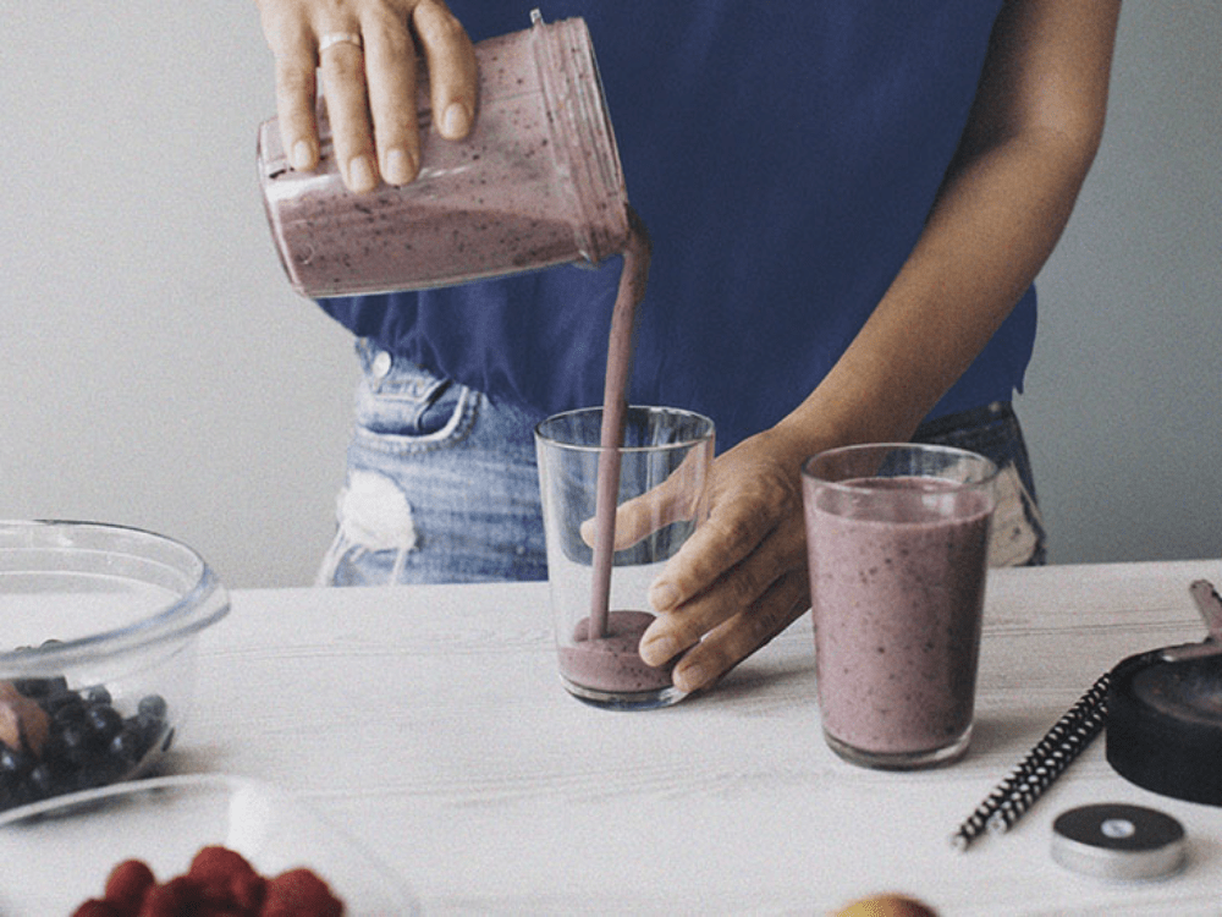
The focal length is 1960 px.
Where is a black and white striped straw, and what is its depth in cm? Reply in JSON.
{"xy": [1038, 767], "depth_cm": 78.2}
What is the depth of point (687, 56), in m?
1.084
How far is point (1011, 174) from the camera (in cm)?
108.8
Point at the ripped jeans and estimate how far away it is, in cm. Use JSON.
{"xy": [489, 482], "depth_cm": 112.1}
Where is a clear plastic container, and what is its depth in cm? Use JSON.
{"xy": [467, 182], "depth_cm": 78.6}
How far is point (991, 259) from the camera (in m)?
1.052
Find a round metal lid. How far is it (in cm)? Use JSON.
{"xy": [1118, 841], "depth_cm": 72.3}
